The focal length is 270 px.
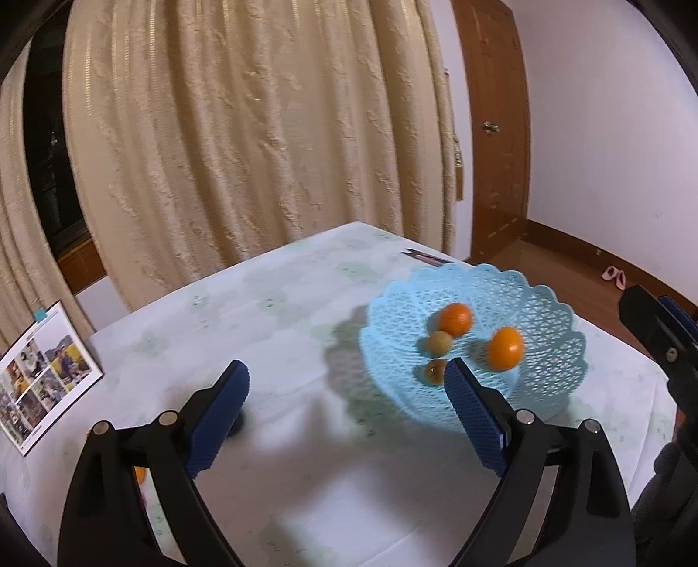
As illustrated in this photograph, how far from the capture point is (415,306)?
0.963 ft

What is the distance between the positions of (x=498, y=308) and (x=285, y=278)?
32.4 cm

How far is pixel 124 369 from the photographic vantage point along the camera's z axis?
29.3 centimetres

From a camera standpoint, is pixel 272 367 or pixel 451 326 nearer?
pixel 451 326

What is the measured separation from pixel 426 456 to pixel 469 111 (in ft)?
4.96

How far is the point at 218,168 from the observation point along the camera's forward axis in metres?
0.51

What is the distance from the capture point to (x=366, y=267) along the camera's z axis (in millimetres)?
433

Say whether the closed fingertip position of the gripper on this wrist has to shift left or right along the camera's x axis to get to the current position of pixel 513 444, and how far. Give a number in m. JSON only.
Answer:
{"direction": "right", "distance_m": 0.050}

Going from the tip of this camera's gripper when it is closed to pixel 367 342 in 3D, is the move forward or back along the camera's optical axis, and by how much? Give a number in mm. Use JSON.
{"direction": "forward", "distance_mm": 98}

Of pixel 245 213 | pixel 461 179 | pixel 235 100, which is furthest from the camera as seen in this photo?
pixel 461 179

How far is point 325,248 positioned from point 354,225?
0.390 feet

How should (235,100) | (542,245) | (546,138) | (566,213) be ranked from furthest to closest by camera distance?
(542,245)
(566,213)
(546,138)
(235,100)

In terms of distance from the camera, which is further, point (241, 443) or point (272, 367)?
point (272, 367)

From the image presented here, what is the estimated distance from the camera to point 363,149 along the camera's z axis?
2.482 ft

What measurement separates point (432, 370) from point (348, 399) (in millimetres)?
82

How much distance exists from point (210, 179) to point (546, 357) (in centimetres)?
67.1

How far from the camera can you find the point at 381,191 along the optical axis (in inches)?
33.49

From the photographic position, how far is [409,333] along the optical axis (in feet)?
0.91

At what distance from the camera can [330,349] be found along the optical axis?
0.972 ft

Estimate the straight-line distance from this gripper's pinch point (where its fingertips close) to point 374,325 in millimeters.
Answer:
126

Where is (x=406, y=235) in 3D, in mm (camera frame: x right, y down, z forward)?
(231, -199, 994)

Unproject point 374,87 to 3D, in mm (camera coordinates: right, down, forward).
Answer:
(88, -612, 649)

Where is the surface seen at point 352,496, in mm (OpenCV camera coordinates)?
(5, 157, 157)

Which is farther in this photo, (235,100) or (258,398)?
(235,100)

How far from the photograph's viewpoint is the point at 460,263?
0.41 meters

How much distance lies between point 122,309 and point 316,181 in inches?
28.20

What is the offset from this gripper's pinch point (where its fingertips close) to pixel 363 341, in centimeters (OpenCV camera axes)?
(1.4, 1.0, 9.2)
